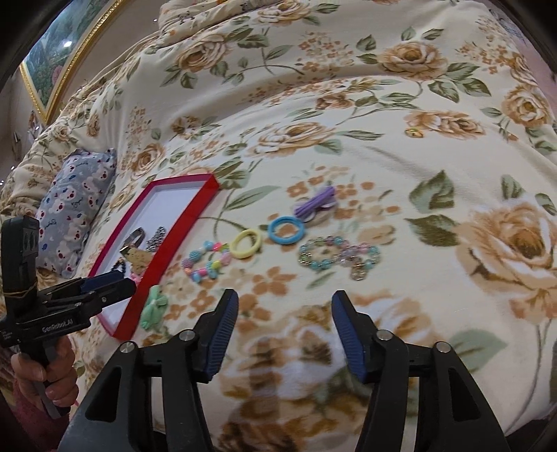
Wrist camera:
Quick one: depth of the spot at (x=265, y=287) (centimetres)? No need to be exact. 19 cm from the camera.
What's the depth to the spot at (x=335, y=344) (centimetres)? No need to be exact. I'd estimate 13 cm.
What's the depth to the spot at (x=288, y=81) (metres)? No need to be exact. Maybe 0.46 m.
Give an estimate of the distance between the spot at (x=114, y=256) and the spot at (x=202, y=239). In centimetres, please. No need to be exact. ~25 cm
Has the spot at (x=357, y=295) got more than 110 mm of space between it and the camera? Yep
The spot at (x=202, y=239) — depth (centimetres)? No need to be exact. Estimated at 27 cm.
